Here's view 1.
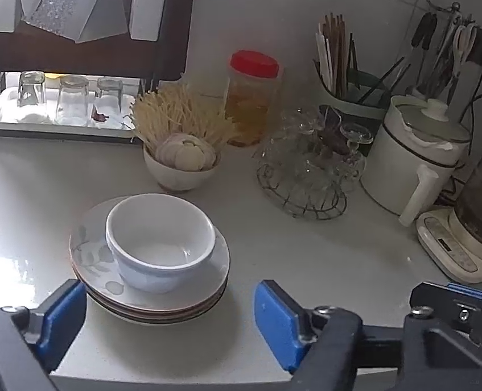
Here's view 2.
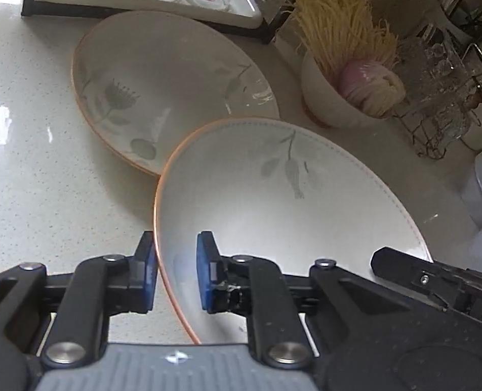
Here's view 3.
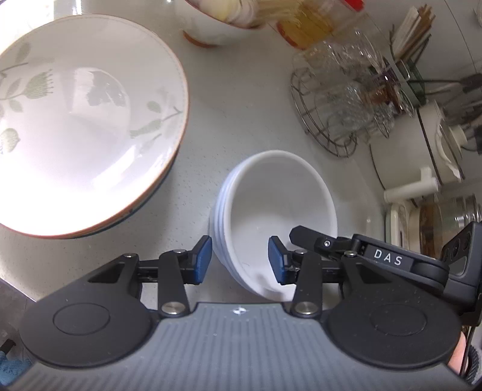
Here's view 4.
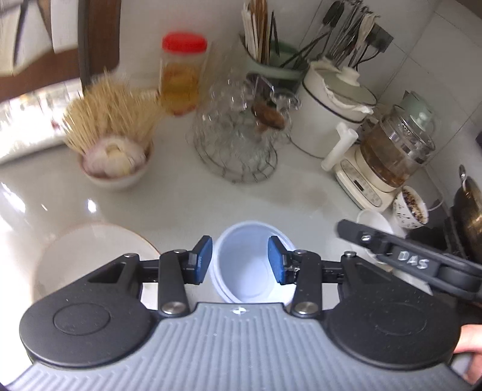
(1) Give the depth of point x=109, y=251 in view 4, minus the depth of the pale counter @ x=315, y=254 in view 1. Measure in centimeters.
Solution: -40.1 cm
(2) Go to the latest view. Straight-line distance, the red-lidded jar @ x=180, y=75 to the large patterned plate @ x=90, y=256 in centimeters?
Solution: 36.7 cm
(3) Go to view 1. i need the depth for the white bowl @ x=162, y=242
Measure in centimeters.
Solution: 52.8 cm
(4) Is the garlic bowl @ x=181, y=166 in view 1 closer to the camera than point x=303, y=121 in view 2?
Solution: no
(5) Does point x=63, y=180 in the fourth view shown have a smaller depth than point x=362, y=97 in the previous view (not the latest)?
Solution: no
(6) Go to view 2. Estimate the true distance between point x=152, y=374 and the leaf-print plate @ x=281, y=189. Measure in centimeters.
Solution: 18.8 cm
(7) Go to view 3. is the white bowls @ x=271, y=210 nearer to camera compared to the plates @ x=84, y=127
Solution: no
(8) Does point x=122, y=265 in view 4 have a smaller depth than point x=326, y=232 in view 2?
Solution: yes
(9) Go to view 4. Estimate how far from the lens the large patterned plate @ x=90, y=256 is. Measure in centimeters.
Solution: 22.9 cm
